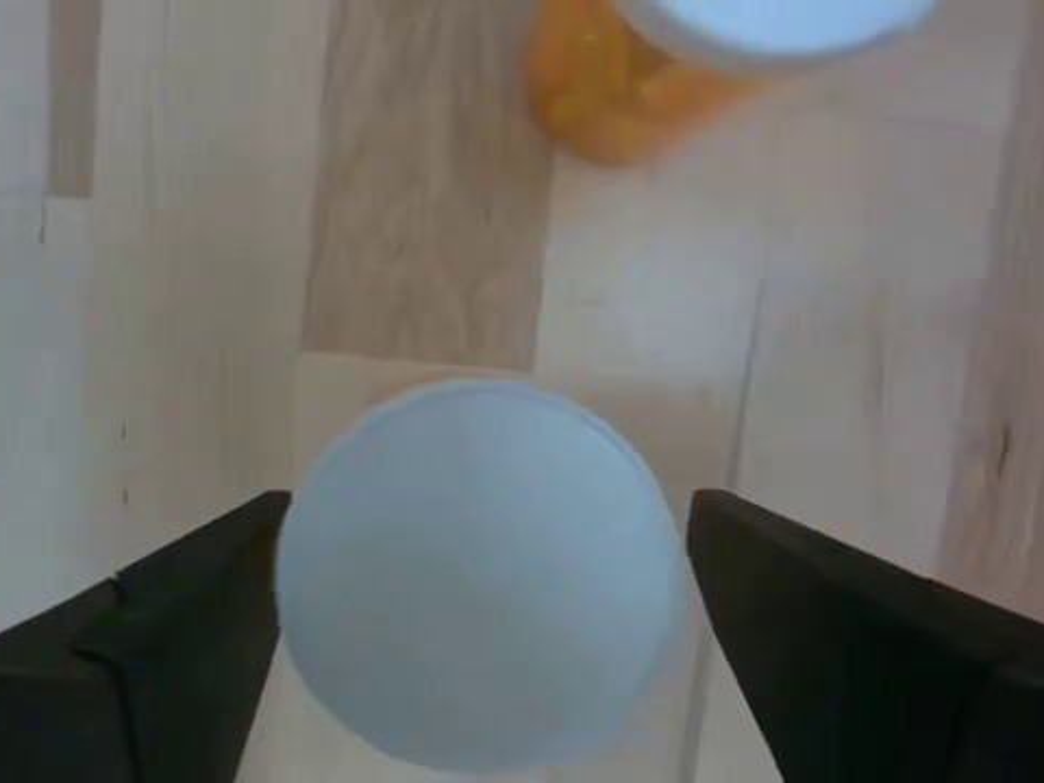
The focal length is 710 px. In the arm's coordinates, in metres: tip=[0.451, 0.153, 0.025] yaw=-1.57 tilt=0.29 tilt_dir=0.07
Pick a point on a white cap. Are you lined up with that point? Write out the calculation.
White cap: at (483, 553)
Where the gripper would land: (494, 514)
Error right in the image: about -0.004 m
Error up in the image: about 0.004 m
Image right, in the arm's axes = (cos(yaw), sin(yaw)) = (cos(-1.57), sin(-1.57)) = (0.001, -1.000)
Image up, in the arm's axes = (-sin(yaw), cos(yaw)) = (1.000, 0.001)
Move = error right * image right + error up * image up = -0.004 * (0.001, -1.000) + 0.004 * (1.000, 0.001) = (0.004, 0.004) m
Target = tip + move = (0.451, 0.153) + (0.004, 0.004) = (0.455, 0.157) m
Length of the move = sqrt(0.004^2 + 0.004^2) = 0.006 m
Lined up (within 0.02 m)? 0.006 < 0.02, so yes
